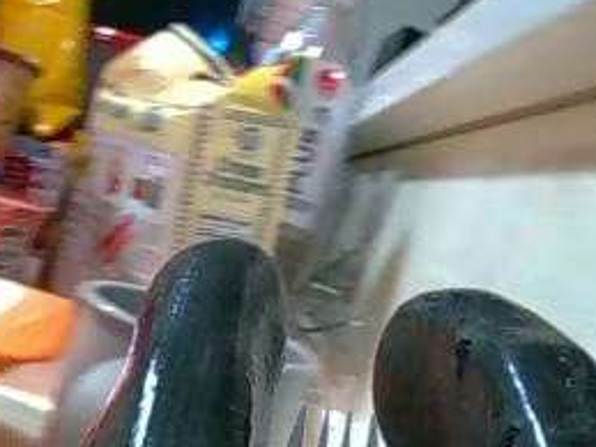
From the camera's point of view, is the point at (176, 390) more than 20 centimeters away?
No.

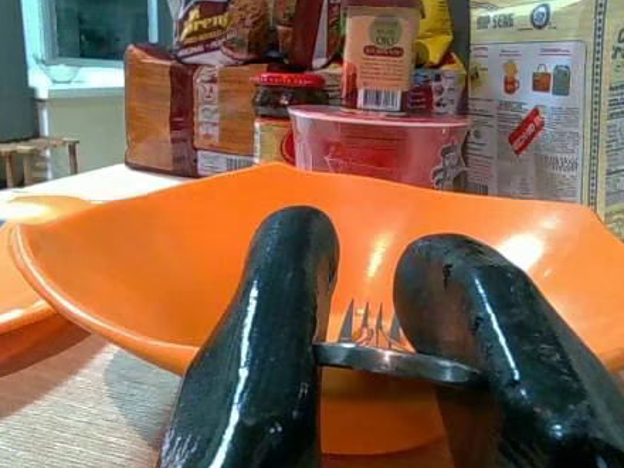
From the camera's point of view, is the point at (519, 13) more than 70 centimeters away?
No.

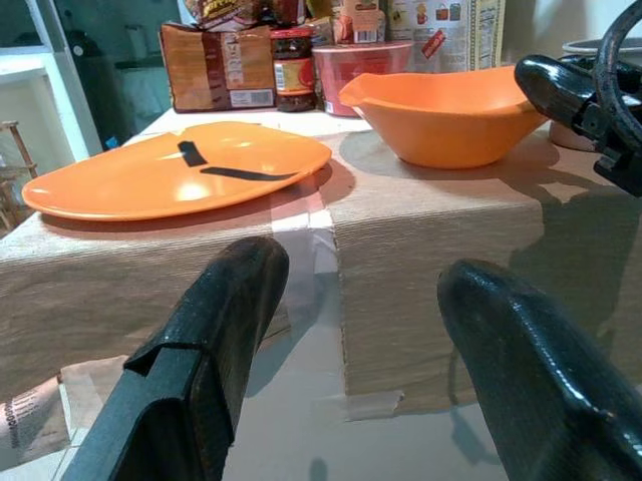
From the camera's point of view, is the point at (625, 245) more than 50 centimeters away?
No.

